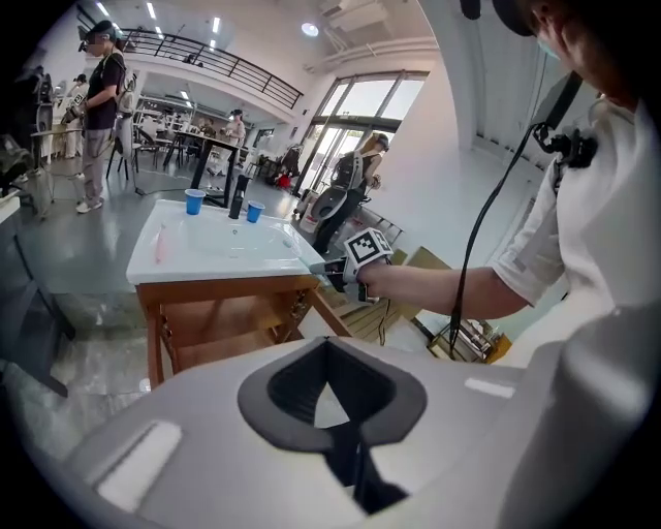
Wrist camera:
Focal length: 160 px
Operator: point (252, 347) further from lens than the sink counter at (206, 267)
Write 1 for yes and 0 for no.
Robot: 1
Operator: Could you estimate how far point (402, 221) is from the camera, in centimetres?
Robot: 224
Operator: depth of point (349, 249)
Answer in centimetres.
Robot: 32
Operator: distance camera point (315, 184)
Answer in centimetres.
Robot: 392
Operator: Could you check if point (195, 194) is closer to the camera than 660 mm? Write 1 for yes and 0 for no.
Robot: 1
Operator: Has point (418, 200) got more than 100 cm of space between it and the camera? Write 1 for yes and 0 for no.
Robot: 1
